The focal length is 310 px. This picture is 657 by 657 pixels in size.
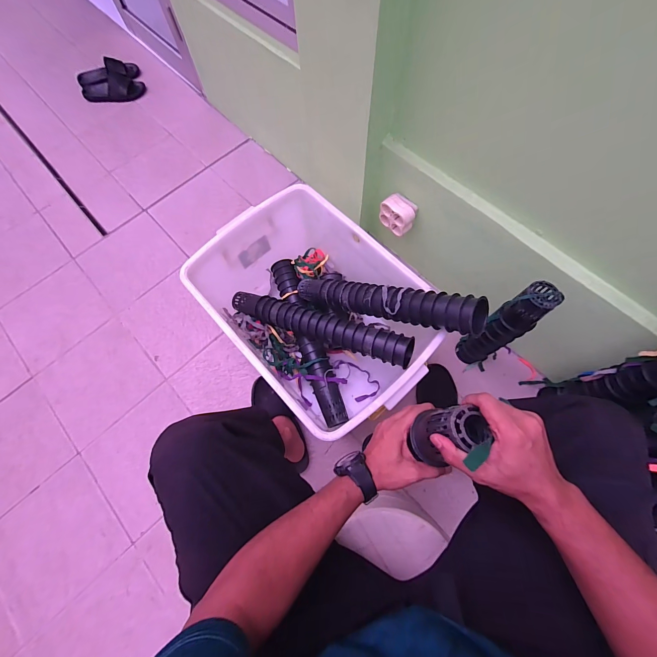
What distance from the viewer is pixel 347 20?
22.45 inches

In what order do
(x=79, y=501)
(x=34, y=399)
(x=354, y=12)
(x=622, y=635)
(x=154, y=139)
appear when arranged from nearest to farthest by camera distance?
1. (x=622, y=635)
2. (x=354, y=12)
3. (x=79, y=501)
4. (x=34, y=399)
5. (x=154, y=139)

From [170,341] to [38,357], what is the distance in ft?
1.268

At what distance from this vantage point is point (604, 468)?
15.93 inches

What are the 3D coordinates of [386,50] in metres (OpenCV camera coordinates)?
(0.117, -0.562, 0.637)

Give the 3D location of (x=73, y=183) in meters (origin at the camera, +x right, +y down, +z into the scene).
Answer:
(-1.007, -0.571, 1.242)

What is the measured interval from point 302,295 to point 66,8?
84.90 inches

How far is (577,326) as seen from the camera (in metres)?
0.793

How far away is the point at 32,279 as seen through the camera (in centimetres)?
107.5

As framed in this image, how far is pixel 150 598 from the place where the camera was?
0.736 m

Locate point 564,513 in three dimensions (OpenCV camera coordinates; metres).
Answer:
(0.243, 0.190, 0.324)

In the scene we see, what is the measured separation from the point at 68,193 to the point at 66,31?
1.096 m

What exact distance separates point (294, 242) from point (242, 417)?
0.552 metres

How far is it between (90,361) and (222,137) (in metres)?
0.982

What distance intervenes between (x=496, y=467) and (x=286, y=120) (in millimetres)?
1084

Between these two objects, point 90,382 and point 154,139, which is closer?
point 90,382

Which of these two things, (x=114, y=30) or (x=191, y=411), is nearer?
(x=191, y=411)

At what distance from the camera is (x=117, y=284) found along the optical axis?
1050 mm

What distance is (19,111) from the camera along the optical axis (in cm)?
141.2

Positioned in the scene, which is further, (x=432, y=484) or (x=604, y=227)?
(x=432, y=484)

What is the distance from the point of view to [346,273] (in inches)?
36.82

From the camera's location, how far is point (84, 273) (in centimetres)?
107.1

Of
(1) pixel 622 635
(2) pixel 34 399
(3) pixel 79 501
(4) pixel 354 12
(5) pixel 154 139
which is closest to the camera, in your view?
(1) pixel 622 635
